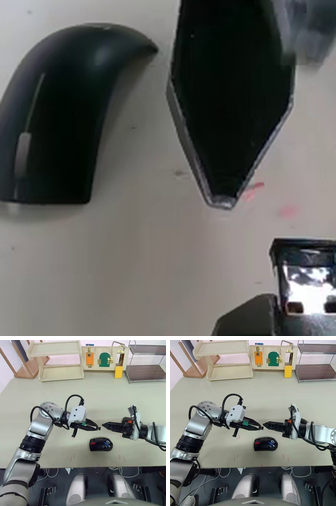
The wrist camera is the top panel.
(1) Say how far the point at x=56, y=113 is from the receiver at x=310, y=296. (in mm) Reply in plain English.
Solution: Just about 194 mm.
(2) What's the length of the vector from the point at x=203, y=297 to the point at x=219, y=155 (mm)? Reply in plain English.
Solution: It comes to 105 mm.
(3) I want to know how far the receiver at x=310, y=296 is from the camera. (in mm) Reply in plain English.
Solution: Estimated at 102 mm.
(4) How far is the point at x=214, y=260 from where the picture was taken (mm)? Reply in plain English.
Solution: Its depth is about 232 mm.
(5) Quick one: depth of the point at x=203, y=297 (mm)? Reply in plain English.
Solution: Its depth is about 222 mm.
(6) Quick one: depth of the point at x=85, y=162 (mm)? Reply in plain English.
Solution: Around 274 mm.
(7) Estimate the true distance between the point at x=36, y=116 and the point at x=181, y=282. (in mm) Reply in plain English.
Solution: Somewhere around 98 mm.
